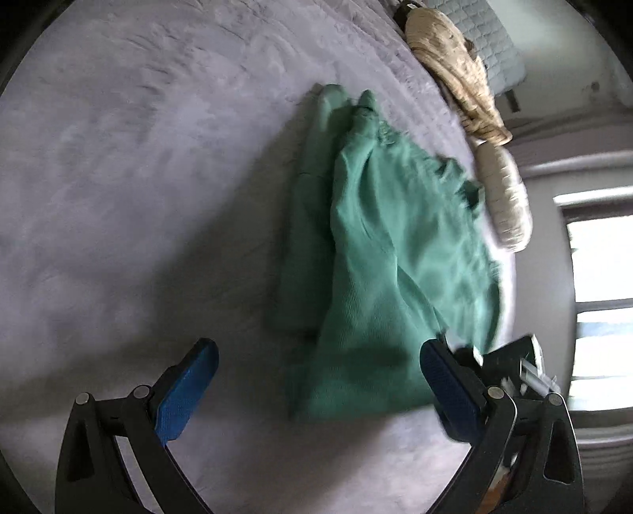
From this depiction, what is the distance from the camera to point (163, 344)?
0.105 meters

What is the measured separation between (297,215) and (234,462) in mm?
165

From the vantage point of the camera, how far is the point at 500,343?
0.573 m

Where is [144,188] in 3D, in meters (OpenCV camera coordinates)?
(-0.091, -0.043, 0.102)

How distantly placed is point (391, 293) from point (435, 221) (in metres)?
0.153

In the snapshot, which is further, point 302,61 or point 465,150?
point 465,150

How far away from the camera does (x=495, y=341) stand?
0.433m

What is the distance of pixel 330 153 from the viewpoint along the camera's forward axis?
0.173 m

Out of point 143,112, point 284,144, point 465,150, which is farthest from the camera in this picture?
point 465,150

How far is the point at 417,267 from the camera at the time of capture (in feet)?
0.743

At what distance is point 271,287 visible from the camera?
14.7cm

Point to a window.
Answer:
(597, 293)

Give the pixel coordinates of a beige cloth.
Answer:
(459, 79)

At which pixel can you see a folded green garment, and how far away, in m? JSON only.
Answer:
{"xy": [380, 253], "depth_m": 0.168}

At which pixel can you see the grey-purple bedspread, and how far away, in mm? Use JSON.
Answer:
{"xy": [139, 178], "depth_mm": 99}

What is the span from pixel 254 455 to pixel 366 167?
0.757ft

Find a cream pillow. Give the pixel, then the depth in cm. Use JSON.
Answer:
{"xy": [506, 198], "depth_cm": 54.1}

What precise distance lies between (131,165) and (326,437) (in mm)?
224

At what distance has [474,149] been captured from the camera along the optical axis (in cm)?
60.1

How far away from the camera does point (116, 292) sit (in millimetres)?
92

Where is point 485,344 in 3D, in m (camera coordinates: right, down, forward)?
(0.353, 0.158, 0.405)

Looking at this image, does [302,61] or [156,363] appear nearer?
[156,363]
